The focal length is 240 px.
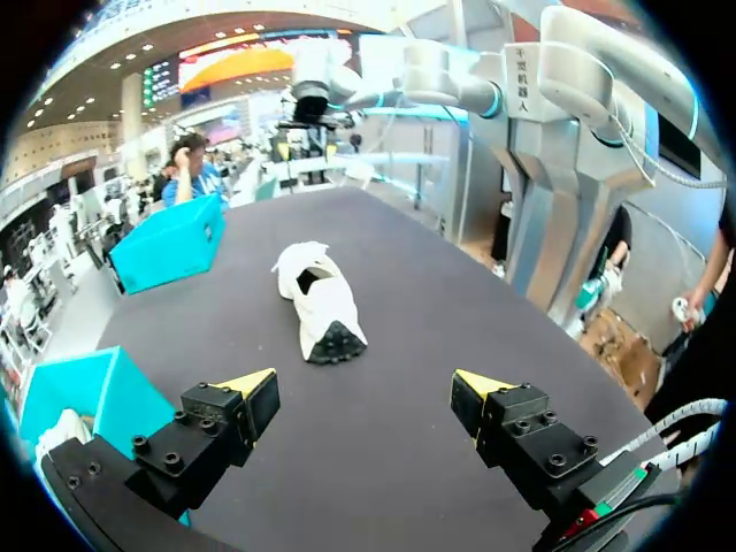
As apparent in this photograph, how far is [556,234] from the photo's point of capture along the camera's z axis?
55.5cm

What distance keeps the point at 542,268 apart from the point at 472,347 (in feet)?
1.698

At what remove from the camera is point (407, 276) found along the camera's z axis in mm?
508

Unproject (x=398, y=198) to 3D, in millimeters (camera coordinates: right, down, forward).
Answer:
(519, -1328, 3702)

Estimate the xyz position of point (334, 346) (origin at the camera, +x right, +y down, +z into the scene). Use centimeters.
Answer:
(-4.0, 8.2, 30.0)

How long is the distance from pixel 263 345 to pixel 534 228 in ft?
2.557

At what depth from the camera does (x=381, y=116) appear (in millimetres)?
4097

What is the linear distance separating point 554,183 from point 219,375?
844 millimetres

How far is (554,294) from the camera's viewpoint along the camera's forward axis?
64.7cm

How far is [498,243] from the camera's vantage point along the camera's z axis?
2016 mm

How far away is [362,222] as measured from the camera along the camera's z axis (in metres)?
0.769

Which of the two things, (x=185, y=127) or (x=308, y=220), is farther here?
(x=185, y=127)

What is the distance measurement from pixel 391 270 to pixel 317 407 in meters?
0.334

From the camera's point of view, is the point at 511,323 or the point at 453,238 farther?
the point at 453,238

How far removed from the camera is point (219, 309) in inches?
16.39

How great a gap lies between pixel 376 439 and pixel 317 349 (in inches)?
5.47

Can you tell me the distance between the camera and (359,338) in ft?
1.097

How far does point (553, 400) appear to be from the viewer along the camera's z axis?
9.37 inches

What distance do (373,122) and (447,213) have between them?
3462 millimetres

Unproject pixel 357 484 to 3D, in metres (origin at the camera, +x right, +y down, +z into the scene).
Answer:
(-0.009, 0.209, 0.186)

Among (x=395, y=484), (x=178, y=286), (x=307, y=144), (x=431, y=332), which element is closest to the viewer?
(x=395, y=484)

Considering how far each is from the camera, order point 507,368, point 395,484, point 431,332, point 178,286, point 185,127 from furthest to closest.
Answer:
1. point 185,127
2. point 178,286
3. point 431,332
4. point 507,368
5. point 395,484

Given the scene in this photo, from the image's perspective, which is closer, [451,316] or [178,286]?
[451,316]
